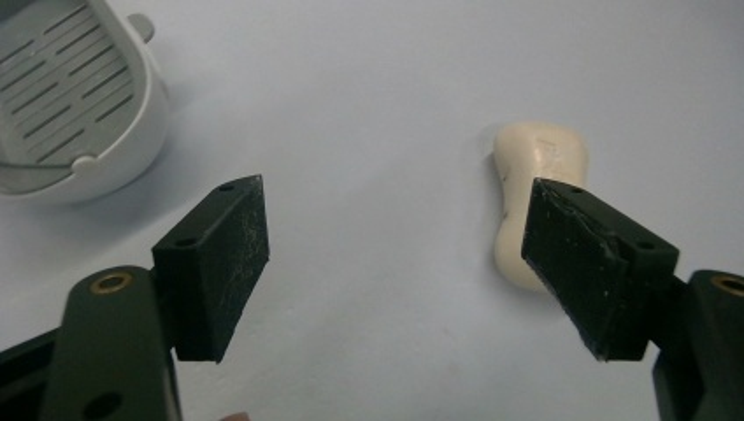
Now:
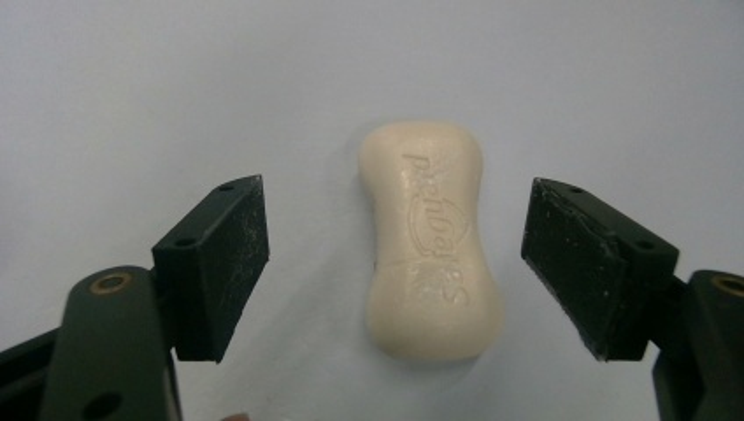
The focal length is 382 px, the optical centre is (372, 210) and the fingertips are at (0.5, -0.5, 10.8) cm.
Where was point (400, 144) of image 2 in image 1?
[535, 131]
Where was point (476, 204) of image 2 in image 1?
[585, 182]
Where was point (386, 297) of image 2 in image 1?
[518, 234]
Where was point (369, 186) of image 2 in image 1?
[505, 160]
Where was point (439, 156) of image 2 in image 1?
[563, 144]
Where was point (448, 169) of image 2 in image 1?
[568, 153]
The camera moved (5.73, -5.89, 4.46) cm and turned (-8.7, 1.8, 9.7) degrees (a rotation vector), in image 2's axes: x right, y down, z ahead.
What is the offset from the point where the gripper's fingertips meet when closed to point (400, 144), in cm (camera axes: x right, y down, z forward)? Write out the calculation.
Same point in image 1: (535, 131)
Lens distortion: small
Without the rotation = (535, 131) rotated by (8.7, -1.8, -9.7) degrees = (508, 43)
Disparity in x = 508 - 400 = 108 px
Pixels from centre = 508 - 372 = 136 px
Depth = (focal length * move right - pixels from centre * move ahead) / disparity = (382 * 5.73 - 136 * 4.46) / 108 = (2188.86 - 606.56) / 108 = 1582.3 / 108 = 14.7 cm
Right of the camera = (x - centre x) * depth / focal length = (400 - 372) * 14.7 / 382 = 1.1 cm
Down from the camera = (y - centre y) * depth / focal length = (144 - 210) * 14.7 / 382 = -2.5 cm
From the fingertips = (right, down, depth) - fingertips = (1.1, -2.5, 14.7) - (0.5, -0.5, 10.8) = (0.6, -2.0, 3.9) cm
Between the fingers? no
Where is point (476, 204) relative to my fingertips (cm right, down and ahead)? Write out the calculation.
Same point in image 1: (585, 182)
Lens distortion: small
Without the rotation = (585, 182) rotated by (8.7, -1.8, -9.7) degrees = (563, 88)
Disparity in y = 88 - 204 = -116 px
Pixels from centre = 88 - 210 = -122 px
Depth = (focal length * move down - pixels from centre * move ahead) / disparity = (382 * (-5.89) - (-122) * 4.46) / (-116) = (-2249.98 - (-544.12)) / (-116) = -1705.86 / (-116) = 14.7 cm
Right of the camera = (x - centre x) * depth / focal length = (476 - 372) * 14.7 / 382 = 4.0 cm
Down from the camera = (y - centre y) * depth / focal length = (204 - 210) * 14.7 / 382 = -0.2 cm
From the fingertips = (right, down, depth) - fingertips = (4.0, -0.2, 14.7) - (0.5, -0.5, 10.8) = (3.5, 0.3, 3.9) cm
Between the fingers? no
